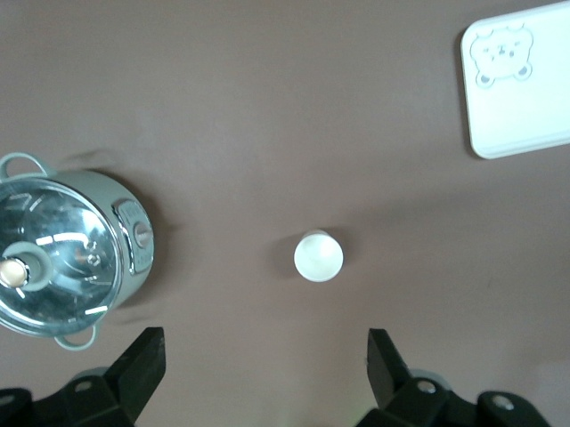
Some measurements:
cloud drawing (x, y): Can't see any cloud drawing.
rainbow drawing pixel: No rainbow drawing in this image.
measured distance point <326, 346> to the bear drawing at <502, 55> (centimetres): 59.7
